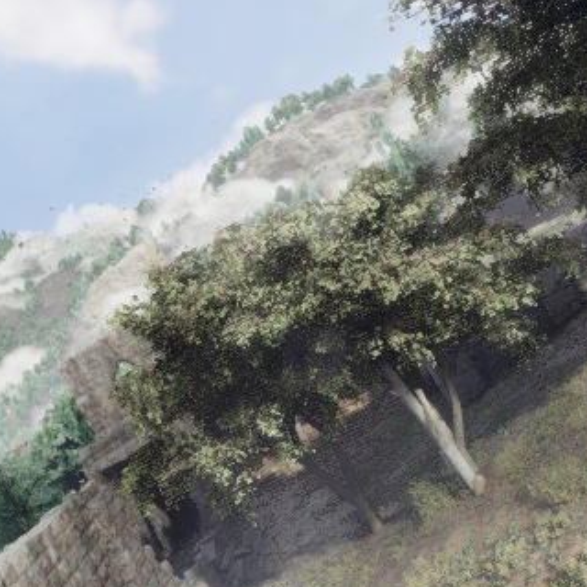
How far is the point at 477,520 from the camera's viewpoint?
552 inches

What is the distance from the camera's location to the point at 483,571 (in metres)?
12.4

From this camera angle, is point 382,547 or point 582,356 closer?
point 382,547

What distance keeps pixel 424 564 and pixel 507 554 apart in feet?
7.50

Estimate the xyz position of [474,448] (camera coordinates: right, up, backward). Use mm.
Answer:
(4970, -4412, -17428)

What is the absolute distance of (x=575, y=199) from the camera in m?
43.8

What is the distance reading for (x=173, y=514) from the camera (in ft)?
96.6

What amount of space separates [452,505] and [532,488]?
229 cm

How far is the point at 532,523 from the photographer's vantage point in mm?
12715

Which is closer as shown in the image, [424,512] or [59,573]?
[59,573]

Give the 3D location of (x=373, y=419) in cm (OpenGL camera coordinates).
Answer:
(361, -606, -2891)

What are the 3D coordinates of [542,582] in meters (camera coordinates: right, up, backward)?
(4.35, -5.19, -11.18)

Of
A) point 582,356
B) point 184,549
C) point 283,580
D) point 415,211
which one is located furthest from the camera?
point 184,549

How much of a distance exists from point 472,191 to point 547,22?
17.2ft

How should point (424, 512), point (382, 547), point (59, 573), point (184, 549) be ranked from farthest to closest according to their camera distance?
point (184, 549), point (382, 547), point (424, 512), point (59, 573)

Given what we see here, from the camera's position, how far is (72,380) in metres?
29.7

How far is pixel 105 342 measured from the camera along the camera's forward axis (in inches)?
1174

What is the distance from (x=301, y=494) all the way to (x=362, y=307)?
1452 cm

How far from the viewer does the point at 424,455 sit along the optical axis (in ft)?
68.8

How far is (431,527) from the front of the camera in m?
15.1

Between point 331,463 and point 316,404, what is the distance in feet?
36.1

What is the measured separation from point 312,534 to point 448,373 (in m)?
9.15

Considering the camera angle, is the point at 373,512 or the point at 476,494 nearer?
the point at 476,494
